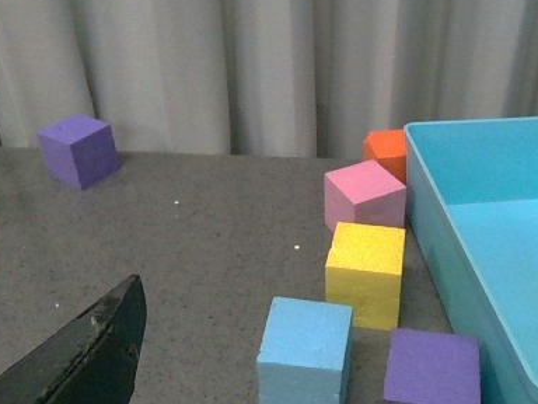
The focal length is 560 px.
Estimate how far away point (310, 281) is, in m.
0.515
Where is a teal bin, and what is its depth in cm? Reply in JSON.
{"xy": [530, 211], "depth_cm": 60.4}
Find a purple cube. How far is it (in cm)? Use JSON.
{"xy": [433, 389], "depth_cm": 34.4}
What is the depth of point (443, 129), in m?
0.575
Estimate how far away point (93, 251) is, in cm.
55.4
